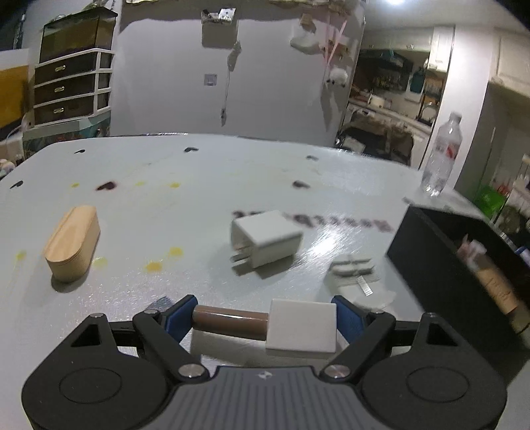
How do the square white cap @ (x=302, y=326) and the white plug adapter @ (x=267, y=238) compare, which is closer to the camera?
The square white cap.
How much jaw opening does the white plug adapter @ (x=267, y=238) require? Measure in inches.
2.4 inches.
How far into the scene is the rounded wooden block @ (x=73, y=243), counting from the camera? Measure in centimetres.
16.0 centimetres.
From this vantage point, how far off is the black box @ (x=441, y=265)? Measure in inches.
7.1 inches.
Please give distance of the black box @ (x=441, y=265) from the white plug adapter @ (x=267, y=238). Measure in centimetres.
15.9 centimetres.
